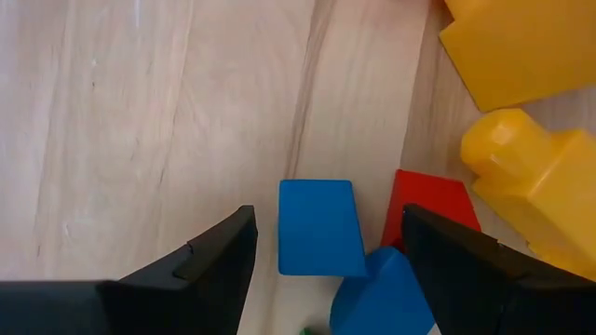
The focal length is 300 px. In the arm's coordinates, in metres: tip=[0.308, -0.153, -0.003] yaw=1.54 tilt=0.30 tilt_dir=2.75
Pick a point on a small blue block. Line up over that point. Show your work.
Small blue block: at (317, 226)
Spot straight below the gripper: (328, 223)
Error right in the image ≈ -0.006 m
Error up in the image ≈ 0.003 m
Image right, in the arm's axes = (cos(yaw), sin(yaw)) = (cos(1.54), sin(1.54)) = (0.031, 1.000)
Image up, in the arm's axes = (-sin(yaw), cos(yaw)) = (-1.000, 0.031)
Move = error right * image right + error up * image up = -0.006 * (0.031, 1.000) + 0.003 * (-1.000, 0.031) = (-0.003, -0.006) m
Goal = tip + move = (0.308, -0.153) + (-0.003, -0.006) = (0.305, -0.159) m
Distance to move = sqrt((-0.003)^2 + (-0.006)^2) = 0.007 m
Lined up before moving (within 0.02 m)? 0.007 < 0.02, so yes
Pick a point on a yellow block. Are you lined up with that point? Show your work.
Yellow block: at (521, 42)
Spot straight below the gripper: (328, 223)
Error right in the image ≈ 0.061 m
Error up in the image ≈ 0.061 m
Image right, in the arm's axes = (cos(yaw), sin(yaw)) = (cos(1.54), sin(1.54)) = (0.031, 1.000)
Image up, in the arm's axes = (-sin(yaw), cos(yaw)) = (-1.000, 0.031)
Move = error right * image right + error up * image up = 0.061 * (0.031, 1.000) + 0.061 * (-1.000, 0.031) = (-0.059, 0.063) m
Goal = tip + move = (0.308, -0.153) + (-0.059, 0.063) = (0.249, -0.090) m
Distance to move = sqrt((-0.059)^2 + 0.063^2) = 0.086 m
Lined up (within 0.02 m)? 0.086 >= 0.02, so no
